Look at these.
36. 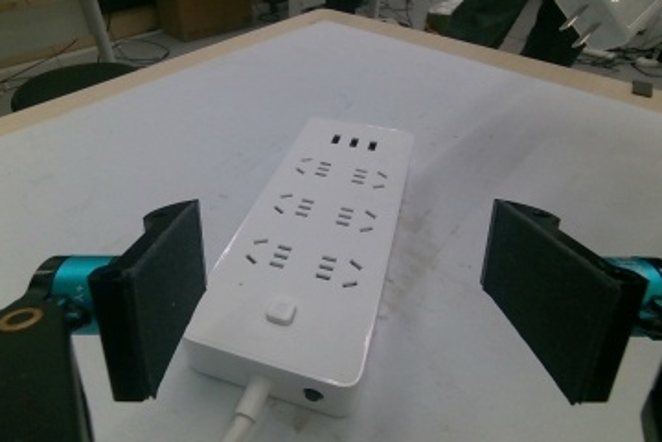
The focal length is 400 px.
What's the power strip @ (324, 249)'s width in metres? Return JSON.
{"answer_m": 0.085}
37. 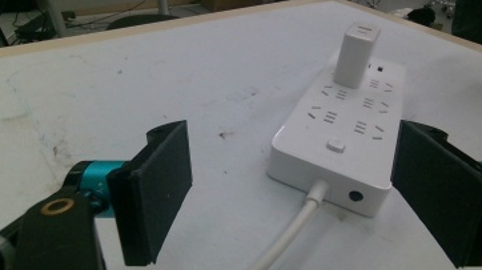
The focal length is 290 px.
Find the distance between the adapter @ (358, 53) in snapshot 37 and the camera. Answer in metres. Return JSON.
{"answer_m": 0.261}
